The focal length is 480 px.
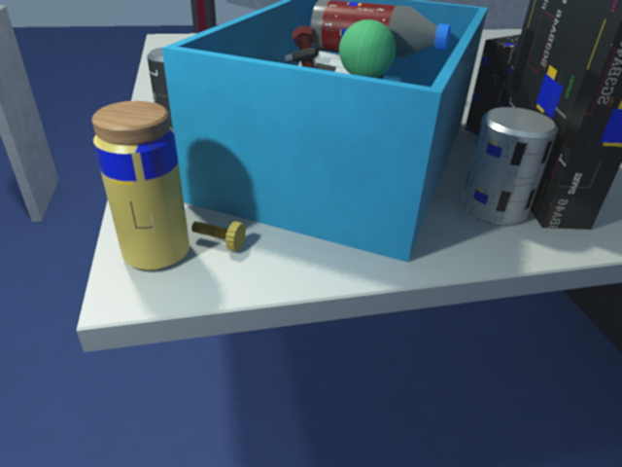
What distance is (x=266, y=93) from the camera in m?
0.437

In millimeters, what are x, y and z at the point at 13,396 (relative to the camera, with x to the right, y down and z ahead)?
(-790, 432, 1285)

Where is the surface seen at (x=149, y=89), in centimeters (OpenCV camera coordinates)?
(-28.1, -24.9, 84.1)

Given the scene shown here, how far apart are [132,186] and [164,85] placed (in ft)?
0.713

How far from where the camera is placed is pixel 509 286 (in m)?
0.474

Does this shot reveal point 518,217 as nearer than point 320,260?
No

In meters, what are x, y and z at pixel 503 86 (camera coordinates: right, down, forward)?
(0.266, -0.203, 0.669)

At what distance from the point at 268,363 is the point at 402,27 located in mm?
1055

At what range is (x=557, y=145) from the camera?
507mm

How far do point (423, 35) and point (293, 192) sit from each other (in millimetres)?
277

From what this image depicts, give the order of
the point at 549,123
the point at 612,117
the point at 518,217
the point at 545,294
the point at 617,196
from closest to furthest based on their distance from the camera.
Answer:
the point at 612,117 < the point at 549,123 < the point at 518,217 < the point at 617,196 < the point at 545,294

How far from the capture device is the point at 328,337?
1.494m

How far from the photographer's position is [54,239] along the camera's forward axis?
72.54 inches

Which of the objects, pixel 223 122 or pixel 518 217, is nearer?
pixel 223 122

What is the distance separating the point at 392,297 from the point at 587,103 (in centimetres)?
25.8

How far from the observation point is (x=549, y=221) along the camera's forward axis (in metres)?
0.529

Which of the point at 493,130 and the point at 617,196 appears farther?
the point at 617,196

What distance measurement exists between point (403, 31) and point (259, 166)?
0.266 meters

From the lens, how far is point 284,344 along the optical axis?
146.3 centimetres

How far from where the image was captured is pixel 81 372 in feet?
4.449

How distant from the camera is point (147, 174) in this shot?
1.287 ft

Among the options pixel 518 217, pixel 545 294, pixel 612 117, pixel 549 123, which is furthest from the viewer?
pixel 545 294

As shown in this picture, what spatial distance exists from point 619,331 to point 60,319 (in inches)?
67.97
